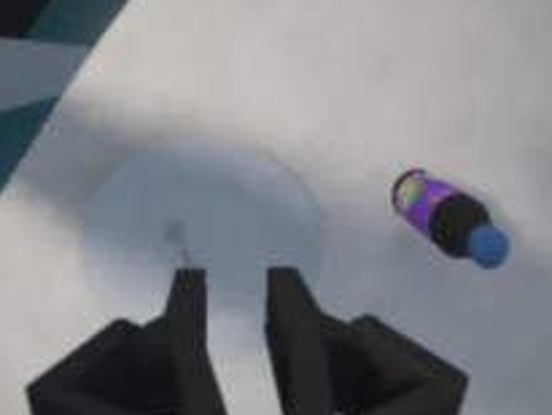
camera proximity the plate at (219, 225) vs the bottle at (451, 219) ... The bottle.
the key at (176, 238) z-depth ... 47.2 cm.
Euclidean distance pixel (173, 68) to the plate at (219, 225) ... 14.9 cm.
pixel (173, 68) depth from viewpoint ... 43.8 cm.
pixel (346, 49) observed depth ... 45.2 cm.
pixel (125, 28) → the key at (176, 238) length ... 19.7 cm.
